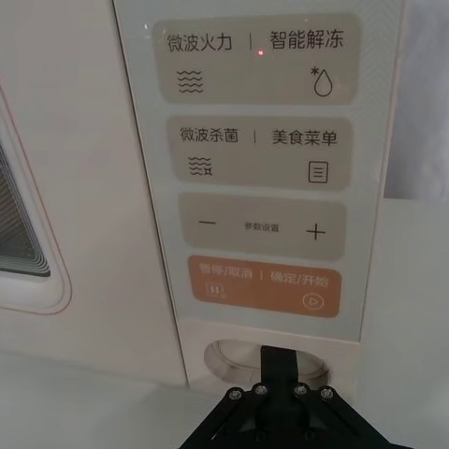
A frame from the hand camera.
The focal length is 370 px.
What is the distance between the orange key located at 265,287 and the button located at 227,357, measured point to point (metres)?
0.048 m.
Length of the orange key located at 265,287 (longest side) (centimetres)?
5.8 cm.
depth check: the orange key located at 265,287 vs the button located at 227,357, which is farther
The button.
